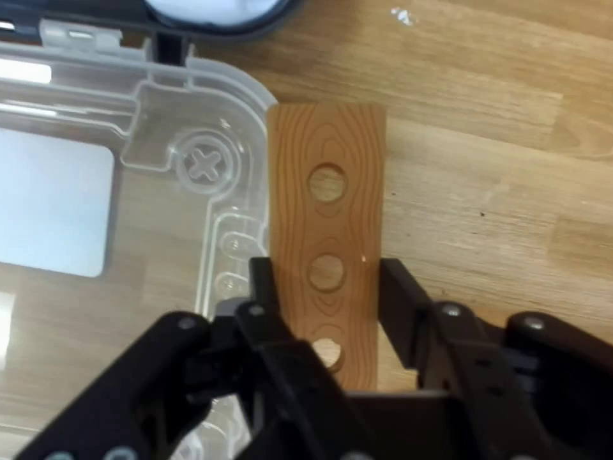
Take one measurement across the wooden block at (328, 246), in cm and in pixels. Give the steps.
Physical size ≈ 3.8 cm
Opposite edges: (269, 246), (380, 246)
Apparent size = 380 − 269 = 111 px
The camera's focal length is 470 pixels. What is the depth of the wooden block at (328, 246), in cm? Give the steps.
Depth = focal length × physical size ÷ apparent size = 470 × 3.8 ÷ 111 = 16.1 cm
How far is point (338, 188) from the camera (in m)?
0.159
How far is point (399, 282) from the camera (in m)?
0.146
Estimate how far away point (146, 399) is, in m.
0.092
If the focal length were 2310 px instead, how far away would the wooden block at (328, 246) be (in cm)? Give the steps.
Depth = focal length × physical size ÷ apparent size = 2310 × 3.8 ÷ 111 = 79.1 cm
